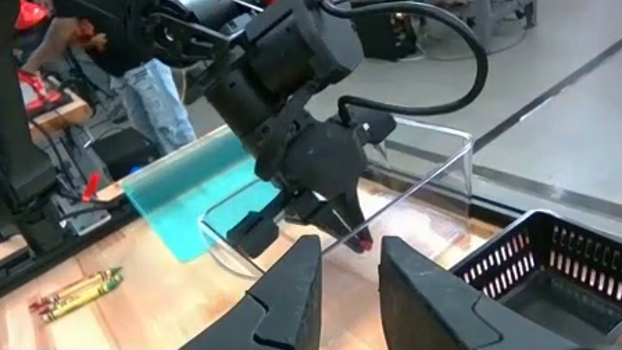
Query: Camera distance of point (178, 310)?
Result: Somewhere near 47.8 cm.
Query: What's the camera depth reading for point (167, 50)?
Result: I'd say 35.0 cm.
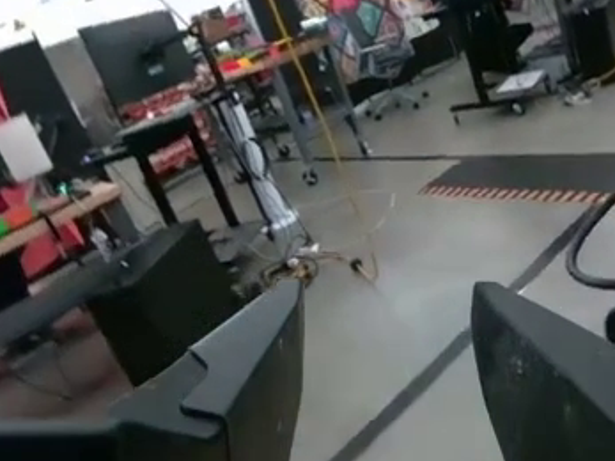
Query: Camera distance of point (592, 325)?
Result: Somewhere near 187.3 cm.
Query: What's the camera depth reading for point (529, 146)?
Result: I'd say 347.1 cm.
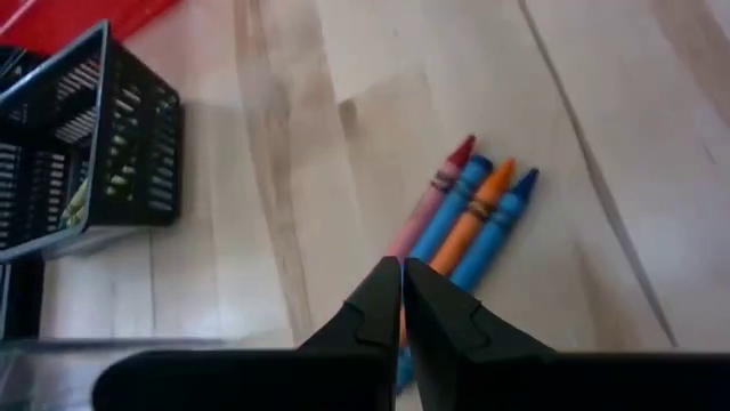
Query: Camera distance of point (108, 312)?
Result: Somewhere near 23.1 cm.
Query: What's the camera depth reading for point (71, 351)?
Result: I'd say 24.2 cm.
